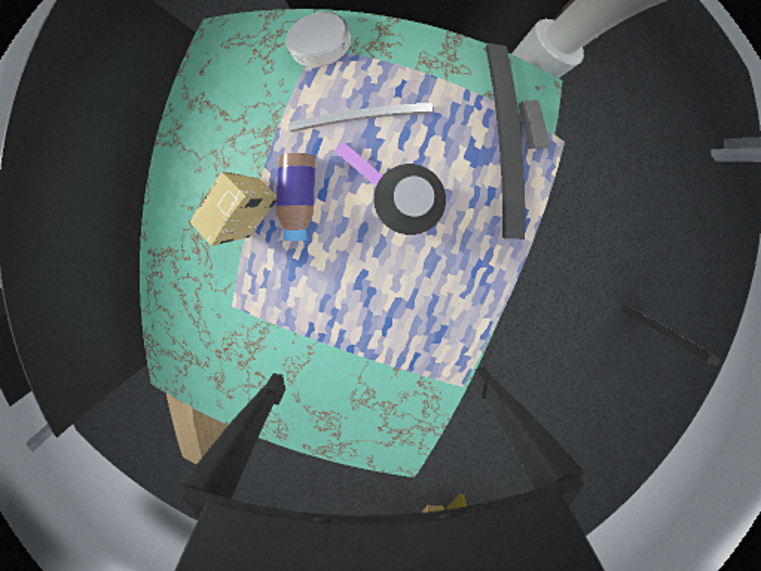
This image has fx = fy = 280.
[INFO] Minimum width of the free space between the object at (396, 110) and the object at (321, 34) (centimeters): 8.0
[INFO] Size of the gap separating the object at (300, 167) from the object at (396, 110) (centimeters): 4.0
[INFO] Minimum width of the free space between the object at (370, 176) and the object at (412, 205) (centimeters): 0.7
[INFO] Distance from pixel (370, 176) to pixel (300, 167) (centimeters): 8.4
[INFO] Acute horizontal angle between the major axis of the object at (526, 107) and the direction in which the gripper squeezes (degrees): 80
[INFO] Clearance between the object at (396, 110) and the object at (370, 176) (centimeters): 3.1
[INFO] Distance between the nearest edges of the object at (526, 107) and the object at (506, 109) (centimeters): 0.7
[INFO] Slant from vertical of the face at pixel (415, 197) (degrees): 90
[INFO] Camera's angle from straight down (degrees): 15
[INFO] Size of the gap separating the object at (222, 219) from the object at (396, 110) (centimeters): 7.6
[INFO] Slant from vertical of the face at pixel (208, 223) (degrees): 90
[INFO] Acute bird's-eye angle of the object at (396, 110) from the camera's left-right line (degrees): 6
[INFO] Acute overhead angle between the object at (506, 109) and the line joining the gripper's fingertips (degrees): 88
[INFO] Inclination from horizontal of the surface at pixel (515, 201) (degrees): 0
